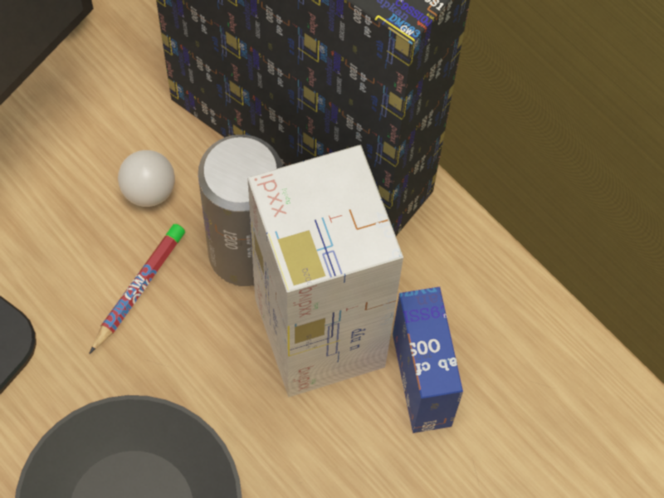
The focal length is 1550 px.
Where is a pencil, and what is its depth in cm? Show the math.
Position in the image: (139, 284)
Edges: (89, 352), (180, 226)
Size in the image = sqrt((180 - 89)^2 + (352 - 226)^2) = 155 px
True size: about 10.9 cm
Distance = focal length * true size / size in the image = 1550 * 10.9 / 155 = 109.0 cm
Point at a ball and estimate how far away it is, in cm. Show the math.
Position in the image: (146, 178)
Edges: (118, 178), (174, 178)
Size in the image = 174 - 118 = 56 px
True size: about 3.9 cm
Distance = focal length * true size / size in the image = 1550 * 3.9 / 56 = 107.9 cm
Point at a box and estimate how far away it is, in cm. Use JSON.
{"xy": [324, 268], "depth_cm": 87.4}
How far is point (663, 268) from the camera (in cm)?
168.3
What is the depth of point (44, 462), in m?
1.00
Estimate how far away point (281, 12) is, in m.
0.90
